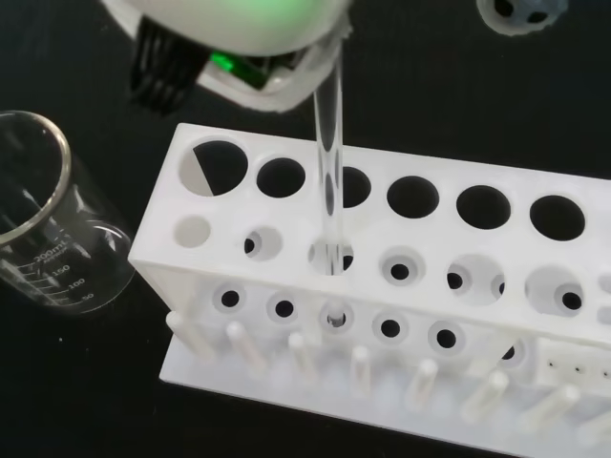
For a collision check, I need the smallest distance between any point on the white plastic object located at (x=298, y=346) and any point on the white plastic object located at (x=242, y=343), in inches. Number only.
0.7
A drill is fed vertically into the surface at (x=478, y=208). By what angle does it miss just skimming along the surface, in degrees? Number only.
90
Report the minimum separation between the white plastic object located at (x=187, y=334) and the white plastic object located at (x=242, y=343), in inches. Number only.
0.7
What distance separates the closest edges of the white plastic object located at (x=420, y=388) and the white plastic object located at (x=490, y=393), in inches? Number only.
0.7
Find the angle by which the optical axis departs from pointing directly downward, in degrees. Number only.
27
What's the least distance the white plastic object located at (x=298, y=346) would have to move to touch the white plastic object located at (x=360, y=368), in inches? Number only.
0.7
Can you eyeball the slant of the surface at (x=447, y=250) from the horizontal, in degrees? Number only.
1
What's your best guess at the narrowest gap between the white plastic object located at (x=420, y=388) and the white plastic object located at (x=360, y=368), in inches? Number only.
0.7
